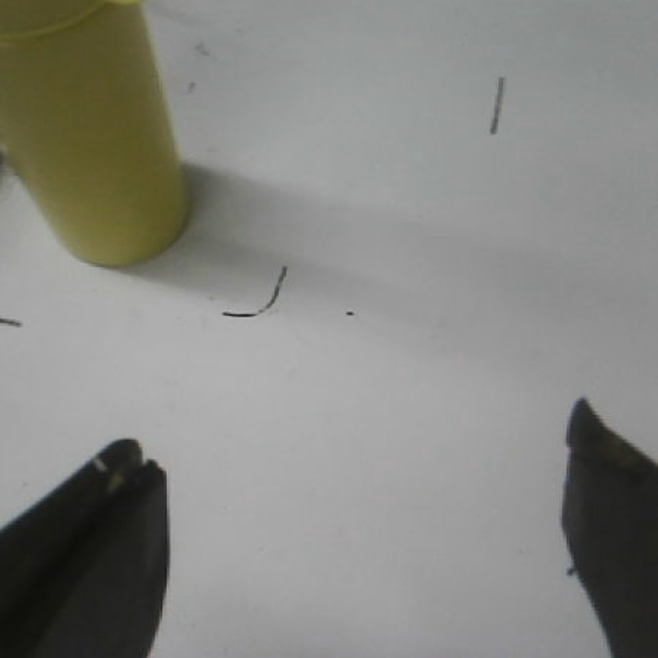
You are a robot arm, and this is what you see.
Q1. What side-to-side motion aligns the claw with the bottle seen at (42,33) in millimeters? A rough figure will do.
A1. left 85 millimetres

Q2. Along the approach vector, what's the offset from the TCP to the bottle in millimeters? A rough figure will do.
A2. 109 millimetres

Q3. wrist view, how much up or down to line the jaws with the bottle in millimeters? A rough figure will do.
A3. up 66 millimetres

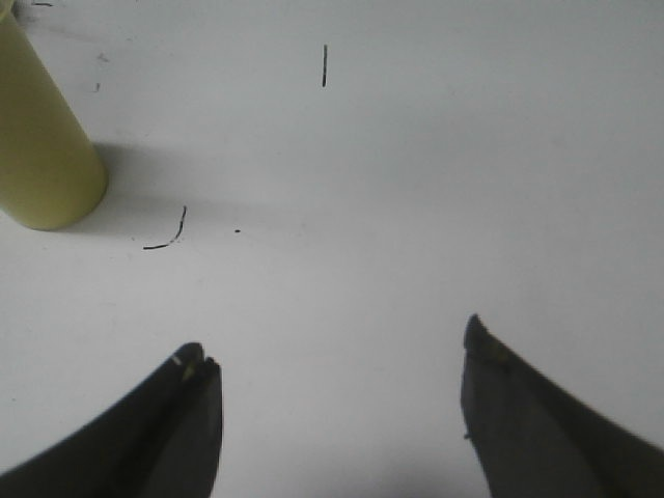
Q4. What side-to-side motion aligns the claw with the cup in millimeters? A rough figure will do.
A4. left 149 millimetres

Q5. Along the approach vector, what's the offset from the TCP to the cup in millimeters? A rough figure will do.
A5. 167 millimetres

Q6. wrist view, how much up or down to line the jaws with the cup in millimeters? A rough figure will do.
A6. up 4 millimetres

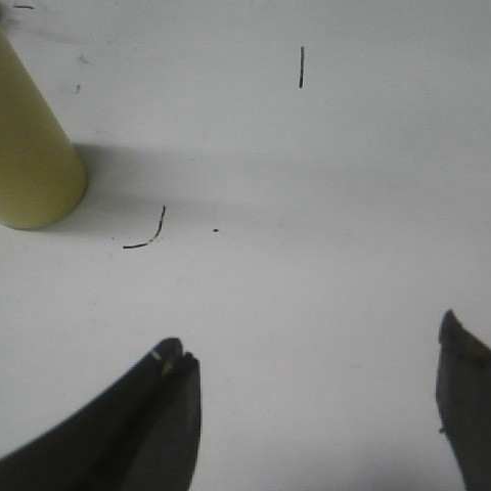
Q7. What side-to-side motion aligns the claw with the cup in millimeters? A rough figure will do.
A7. left 150 millimetres

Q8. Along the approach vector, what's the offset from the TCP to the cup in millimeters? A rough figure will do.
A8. 167 millimetres

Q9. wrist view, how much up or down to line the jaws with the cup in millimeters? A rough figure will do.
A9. up 2 millimetres

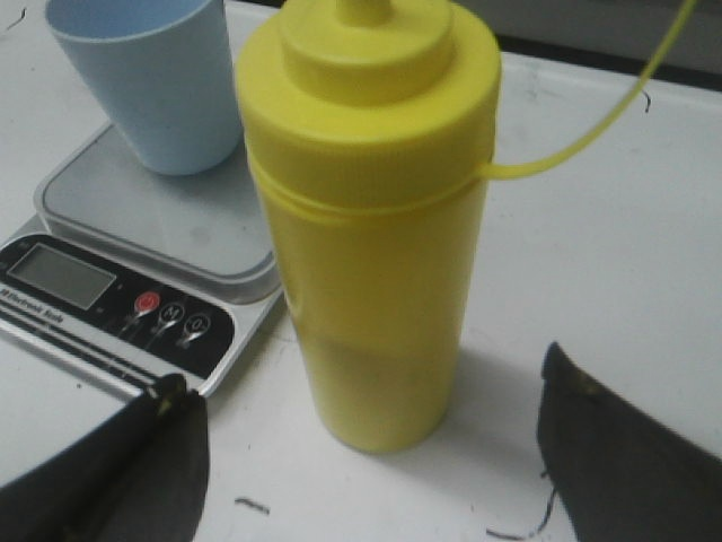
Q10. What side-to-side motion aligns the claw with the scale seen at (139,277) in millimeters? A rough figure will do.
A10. left 111 millimetres

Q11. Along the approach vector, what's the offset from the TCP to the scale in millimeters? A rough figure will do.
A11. 153 millimetres

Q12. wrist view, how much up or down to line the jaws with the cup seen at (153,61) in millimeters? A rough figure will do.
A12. up 66 millimetres

